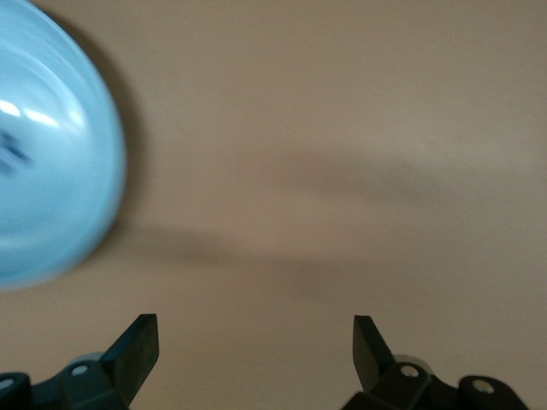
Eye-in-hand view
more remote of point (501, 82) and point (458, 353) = Point (458, 353)
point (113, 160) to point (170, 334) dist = 15 centimeters
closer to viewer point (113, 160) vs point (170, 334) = Point (113, 160)
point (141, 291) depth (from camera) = 27 centimeters
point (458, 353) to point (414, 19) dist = 29 centimeters
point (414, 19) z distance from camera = 24 centimeters
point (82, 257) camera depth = 26 centimeters
